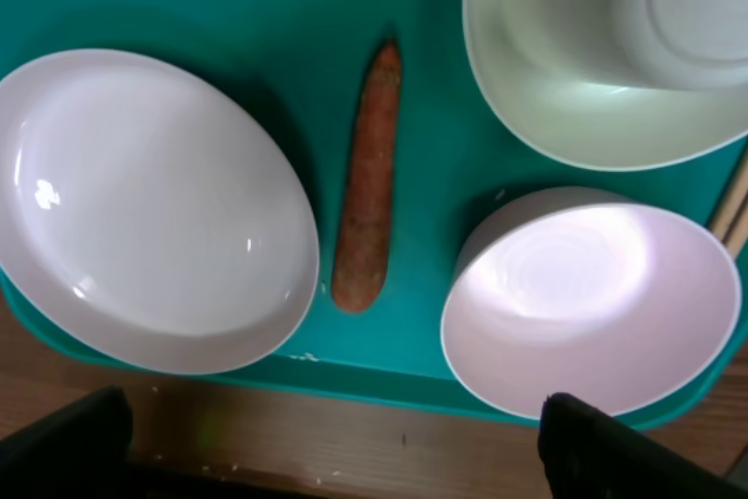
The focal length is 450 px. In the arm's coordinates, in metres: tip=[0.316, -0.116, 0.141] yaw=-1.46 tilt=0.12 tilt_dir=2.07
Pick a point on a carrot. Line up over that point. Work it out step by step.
Carrot: at (364, 234)
Going straight down, the gripper lands at: (365, 192)
Gap right in the image: about 0.001 m
Gap up in the image: about -0.020 m
Image right, in the arm's axes = (cos(yaw), sin(yaw)) = (cos(-1.46), sin(-1.46)) = (0.111, -0.994)
Image up, in the arm's axes = (-sin(yaw), cos(yaw)) = (0.994, 0.111)
Move = gap right * image right + gap up * image up = 0.001 * (0.111, -0.994) + (-0.020) * (0.994, 0.111) = (-0.020, -0.003) m
Goal = tip + move = (0.316, -0.116) + (-0.020, -0.003) = (0.296, -0.119) m
Distance to move = sqrt((-0.020)^2 + (-0.003)^2) = 0.02022 m
Already lined up (within 0.02 m)? 0.02022 >= 0.02, so no
